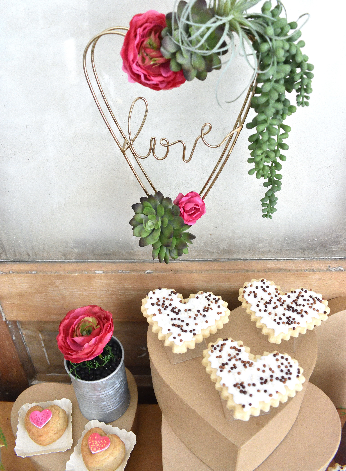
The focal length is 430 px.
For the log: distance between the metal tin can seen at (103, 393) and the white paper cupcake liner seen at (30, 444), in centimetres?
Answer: 11.0cm
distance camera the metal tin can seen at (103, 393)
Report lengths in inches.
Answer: 18.8in
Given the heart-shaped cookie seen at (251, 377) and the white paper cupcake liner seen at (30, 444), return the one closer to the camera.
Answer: the heart-shaped cookie
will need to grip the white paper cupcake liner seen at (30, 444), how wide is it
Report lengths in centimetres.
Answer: 6.6cm
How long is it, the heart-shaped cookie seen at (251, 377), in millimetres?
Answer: 93mm
